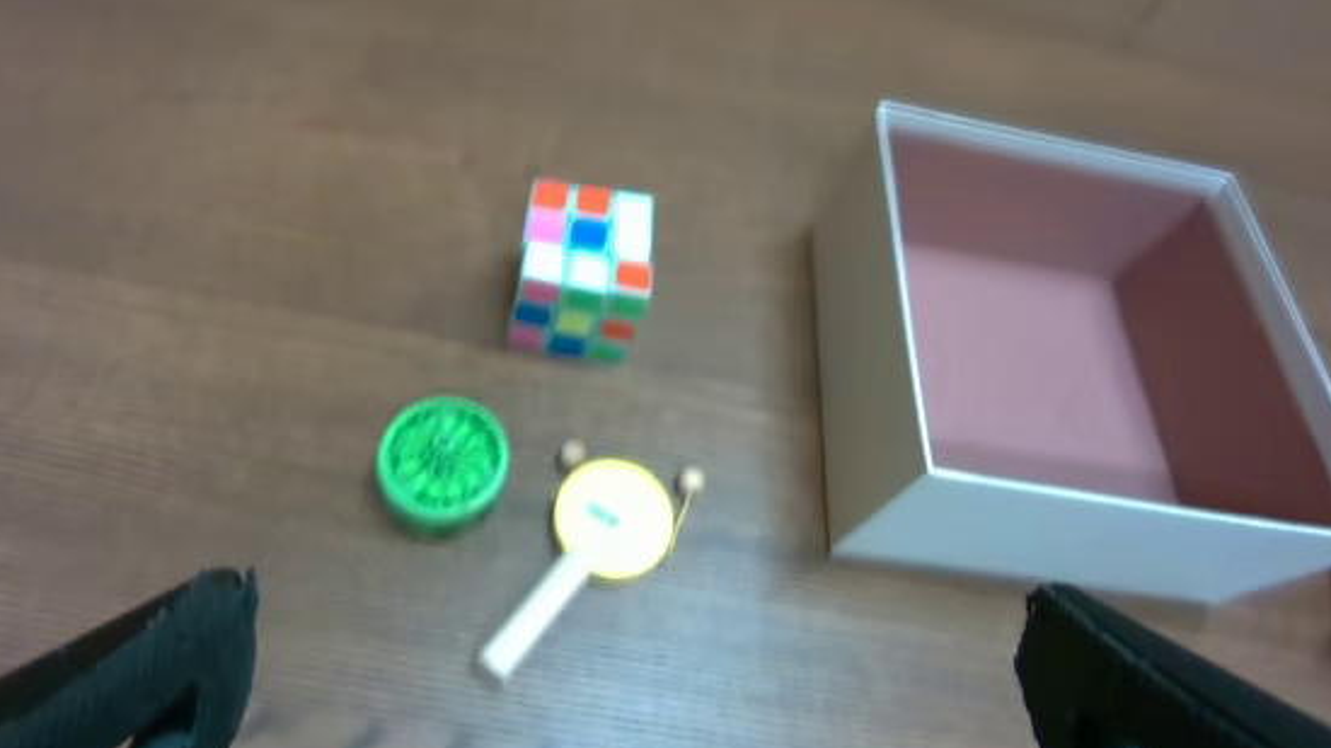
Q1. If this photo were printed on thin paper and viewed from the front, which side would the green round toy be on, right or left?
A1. Left

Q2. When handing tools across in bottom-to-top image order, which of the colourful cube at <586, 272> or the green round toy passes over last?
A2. The colourful cube

